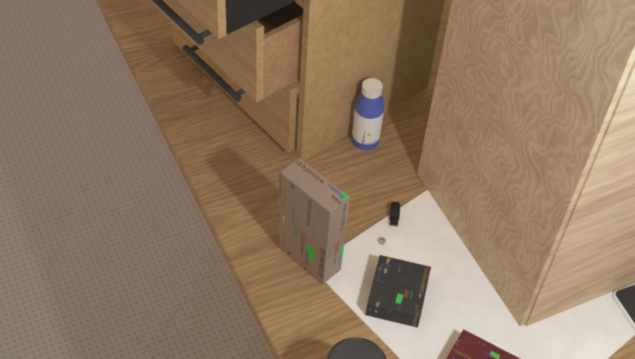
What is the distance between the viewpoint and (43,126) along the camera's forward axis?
105.40 inches

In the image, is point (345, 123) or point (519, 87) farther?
point (345, 123)

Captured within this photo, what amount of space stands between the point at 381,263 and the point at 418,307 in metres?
0.083

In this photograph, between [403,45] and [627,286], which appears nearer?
[627,286]

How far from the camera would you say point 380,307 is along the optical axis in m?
1.285

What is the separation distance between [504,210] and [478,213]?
0.250ft

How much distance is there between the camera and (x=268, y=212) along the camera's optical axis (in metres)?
1.418

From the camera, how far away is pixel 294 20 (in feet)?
4.213

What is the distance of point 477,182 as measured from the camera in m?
1.297

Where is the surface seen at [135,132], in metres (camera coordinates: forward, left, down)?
(2.682, 0.507, -0.133)

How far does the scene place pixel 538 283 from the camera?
4.034 feet

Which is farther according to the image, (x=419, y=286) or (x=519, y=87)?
(x=419, y=286)

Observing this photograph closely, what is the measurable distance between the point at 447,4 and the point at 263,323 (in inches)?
29.18

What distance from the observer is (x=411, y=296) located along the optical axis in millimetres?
1297

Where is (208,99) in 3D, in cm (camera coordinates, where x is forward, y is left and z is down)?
(155.8, 17.7, -12.9)

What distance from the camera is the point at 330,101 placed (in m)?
1.426

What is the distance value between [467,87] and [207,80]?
1.679 ft

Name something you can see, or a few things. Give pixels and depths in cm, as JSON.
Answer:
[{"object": "box", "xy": [398, 291], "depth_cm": 130.2}, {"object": "USB stick", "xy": [395, 213], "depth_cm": 141.3}]
